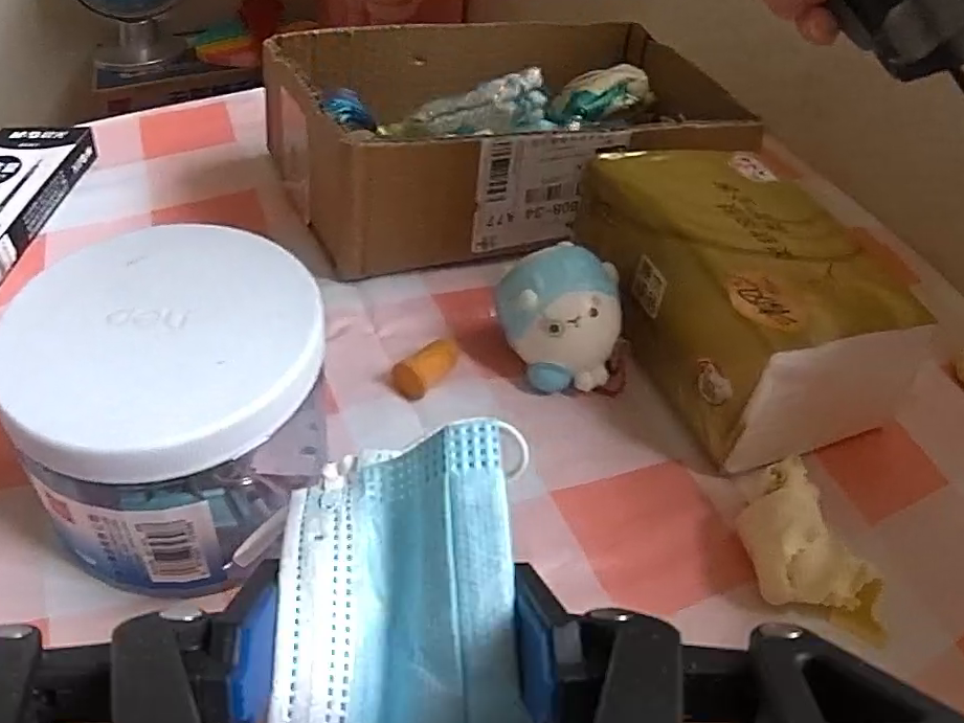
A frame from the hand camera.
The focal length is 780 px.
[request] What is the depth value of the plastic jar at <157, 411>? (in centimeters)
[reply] 18.7 cm
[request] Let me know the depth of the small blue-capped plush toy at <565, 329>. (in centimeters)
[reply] 27.3 cm
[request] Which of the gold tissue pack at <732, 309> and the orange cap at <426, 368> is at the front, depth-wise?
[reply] the gold tissue pack
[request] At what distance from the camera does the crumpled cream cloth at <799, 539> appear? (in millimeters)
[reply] 214 mm
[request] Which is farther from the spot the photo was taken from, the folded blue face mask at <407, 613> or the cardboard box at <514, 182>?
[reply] the cardboard box
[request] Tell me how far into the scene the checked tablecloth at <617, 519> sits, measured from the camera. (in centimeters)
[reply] 25.1 cm
